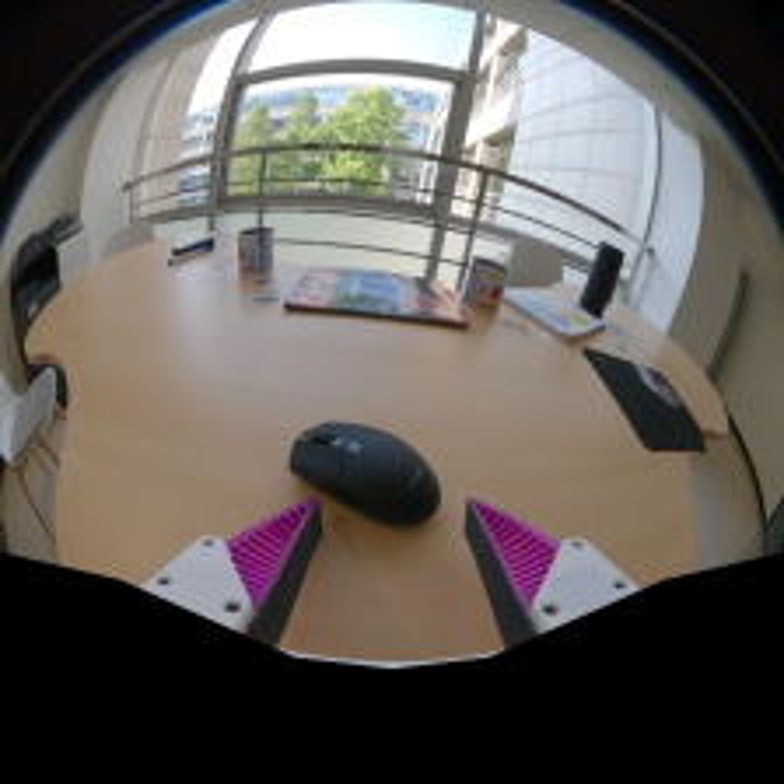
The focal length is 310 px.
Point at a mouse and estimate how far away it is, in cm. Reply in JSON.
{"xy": [372, 470], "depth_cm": 19.0}
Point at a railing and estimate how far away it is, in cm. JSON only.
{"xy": [488, 215], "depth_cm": 158.9}
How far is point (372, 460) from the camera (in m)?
0.19
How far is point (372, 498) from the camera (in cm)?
18.6
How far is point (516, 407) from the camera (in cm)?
32.1
